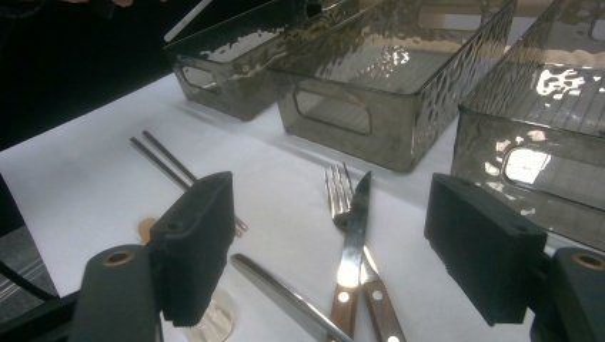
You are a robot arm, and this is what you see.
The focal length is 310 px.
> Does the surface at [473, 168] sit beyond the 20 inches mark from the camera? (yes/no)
No.
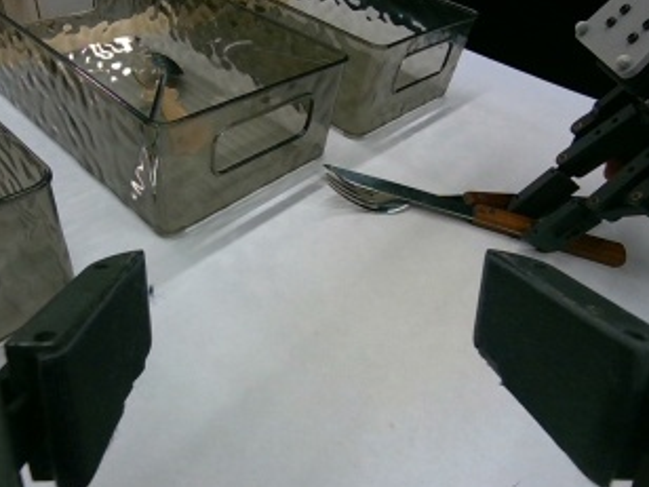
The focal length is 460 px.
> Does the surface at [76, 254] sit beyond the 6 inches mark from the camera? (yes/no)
Yes.
